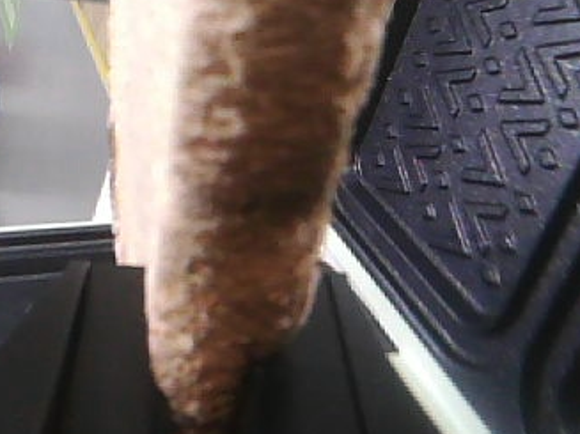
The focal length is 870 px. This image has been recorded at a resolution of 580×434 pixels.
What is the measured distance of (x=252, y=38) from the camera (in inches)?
2.56

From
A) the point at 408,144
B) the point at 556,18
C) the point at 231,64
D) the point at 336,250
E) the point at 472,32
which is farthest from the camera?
the point at 336,250

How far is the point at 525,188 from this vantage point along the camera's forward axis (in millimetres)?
248

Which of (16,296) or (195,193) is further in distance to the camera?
(16,296)

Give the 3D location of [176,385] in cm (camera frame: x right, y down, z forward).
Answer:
(-1.2, 1.7, 9.2)

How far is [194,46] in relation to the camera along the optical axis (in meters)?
0.067

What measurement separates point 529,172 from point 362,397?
0.170 metres

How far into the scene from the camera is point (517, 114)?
25.2 centimetres

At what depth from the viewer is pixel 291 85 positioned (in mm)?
68

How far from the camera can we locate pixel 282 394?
8.9cm

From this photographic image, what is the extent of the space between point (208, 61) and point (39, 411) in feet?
0.119

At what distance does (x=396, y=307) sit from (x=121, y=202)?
0.153m

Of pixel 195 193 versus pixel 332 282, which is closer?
pixel 195 193

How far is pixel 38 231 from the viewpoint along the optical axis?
32.1cm

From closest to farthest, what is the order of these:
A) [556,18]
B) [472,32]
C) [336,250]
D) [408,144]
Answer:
[556,18] → [472,32] → [408,144] → [336,250]

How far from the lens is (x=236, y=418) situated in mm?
95

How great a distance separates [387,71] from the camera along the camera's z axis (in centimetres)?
30.9

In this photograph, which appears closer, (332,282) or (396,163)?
(332,282)

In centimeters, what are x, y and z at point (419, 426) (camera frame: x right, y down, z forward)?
(1.2, 2.0, 8.7)

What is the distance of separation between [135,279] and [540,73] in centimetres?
16.9

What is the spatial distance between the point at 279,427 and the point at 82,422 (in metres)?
0.019

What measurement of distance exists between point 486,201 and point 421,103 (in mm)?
46

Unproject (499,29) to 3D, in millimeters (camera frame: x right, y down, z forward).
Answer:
(62, -56, 261)
